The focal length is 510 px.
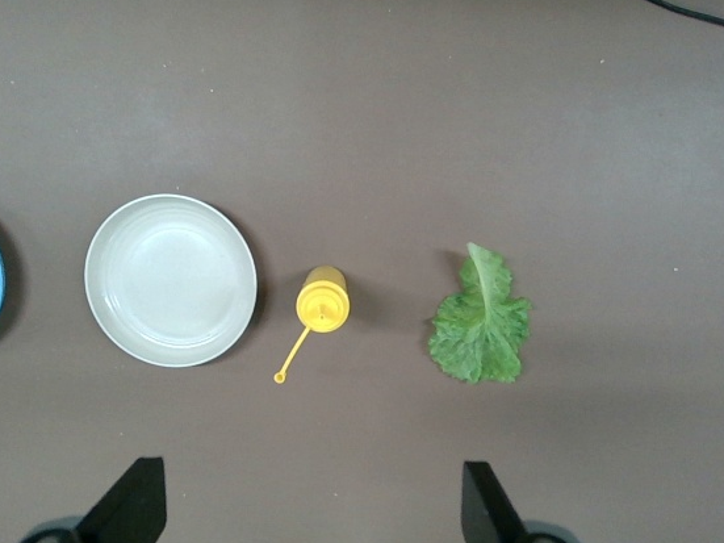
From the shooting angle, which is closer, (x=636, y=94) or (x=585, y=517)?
(x=636, y=94)

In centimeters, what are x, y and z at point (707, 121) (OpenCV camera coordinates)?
(38.4, -16.6, 57.3)

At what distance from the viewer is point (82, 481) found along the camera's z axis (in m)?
0.627

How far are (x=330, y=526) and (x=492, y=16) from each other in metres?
0.632

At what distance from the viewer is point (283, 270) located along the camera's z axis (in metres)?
0.594

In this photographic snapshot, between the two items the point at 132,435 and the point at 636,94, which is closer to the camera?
the point at 636,94

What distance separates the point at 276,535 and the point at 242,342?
0.256 meters

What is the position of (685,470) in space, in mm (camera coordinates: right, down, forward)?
(397, 244, 620)

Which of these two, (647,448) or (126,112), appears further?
(647,448)

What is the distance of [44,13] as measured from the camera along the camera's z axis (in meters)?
0.563

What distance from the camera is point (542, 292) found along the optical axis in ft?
1.958

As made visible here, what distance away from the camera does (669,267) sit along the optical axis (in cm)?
59.2

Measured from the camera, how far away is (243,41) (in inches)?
22.23

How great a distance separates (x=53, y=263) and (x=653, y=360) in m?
0.725

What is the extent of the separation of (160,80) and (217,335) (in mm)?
296

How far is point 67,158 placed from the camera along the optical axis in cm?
58.1

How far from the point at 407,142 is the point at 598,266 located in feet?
0.861

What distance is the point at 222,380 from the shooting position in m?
0.611

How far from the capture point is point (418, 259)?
593mm

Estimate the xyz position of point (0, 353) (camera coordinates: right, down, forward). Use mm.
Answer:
(-445, 100, 608)

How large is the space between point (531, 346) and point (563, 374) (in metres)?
0.052
